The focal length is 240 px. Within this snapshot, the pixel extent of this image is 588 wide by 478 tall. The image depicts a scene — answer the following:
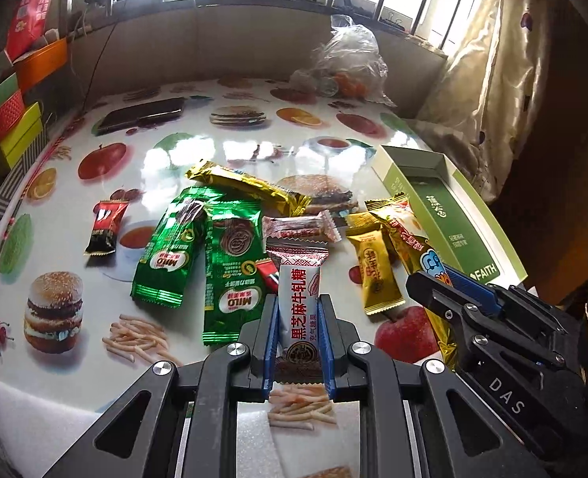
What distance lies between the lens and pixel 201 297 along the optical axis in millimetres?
179

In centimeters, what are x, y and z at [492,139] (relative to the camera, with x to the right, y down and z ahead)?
(57.7, -29.2, 48.3)

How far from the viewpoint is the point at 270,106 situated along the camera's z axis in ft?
1.28

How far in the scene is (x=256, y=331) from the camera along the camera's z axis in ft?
0.30

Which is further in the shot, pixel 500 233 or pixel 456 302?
pixel 500 233

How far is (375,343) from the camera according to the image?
0.18m

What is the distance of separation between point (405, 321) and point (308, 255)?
13.5 cm

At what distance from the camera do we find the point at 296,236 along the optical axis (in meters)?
0.21

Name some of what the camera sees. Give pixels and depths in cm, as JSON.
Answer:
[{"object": "food-print table", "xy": [99, 291], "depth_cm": 15.9}, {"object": "white nougat bar wrapper", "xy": [298, 314], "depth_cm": 10.8}]

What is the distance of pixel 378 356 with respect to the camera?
0.238ft

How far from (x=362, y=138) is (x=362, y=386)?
389 millimetres

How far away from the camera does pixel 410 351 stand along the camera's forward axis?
17.8cm

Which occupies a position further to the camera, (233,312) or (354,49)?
(354,49)

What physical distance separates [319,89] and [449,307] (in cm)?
51.7

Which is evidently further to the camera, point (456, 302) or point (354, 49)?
point (354, 49)

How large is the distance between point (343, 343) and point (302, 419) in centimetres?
10.4

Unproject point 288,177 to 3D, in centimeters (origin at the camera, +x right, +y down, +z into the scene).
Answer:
(-0.6, -7.1, 27.8)

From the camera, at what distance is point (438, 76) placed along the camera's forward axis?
1.867 feet
